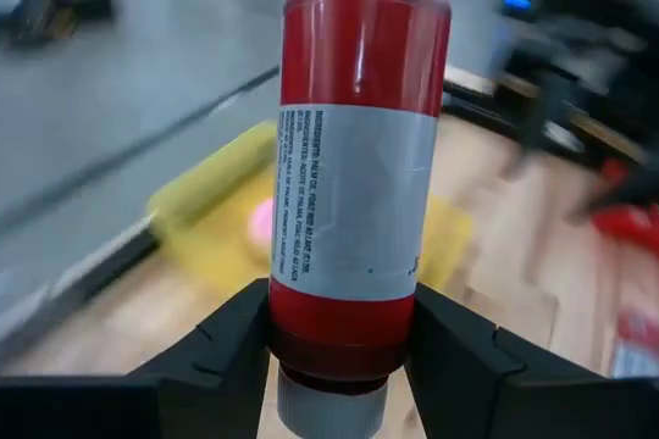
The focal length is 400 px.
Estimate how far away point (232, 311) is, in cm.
8.1
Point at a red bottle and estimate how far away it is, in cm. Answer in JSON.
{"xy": [356, 183], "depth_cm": 7.3}
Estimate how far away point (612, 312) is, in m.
0.399
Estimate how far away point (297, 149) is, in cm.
7.7
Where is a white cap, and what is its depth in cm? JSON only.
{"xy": [330, 410], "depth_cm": 8.4}
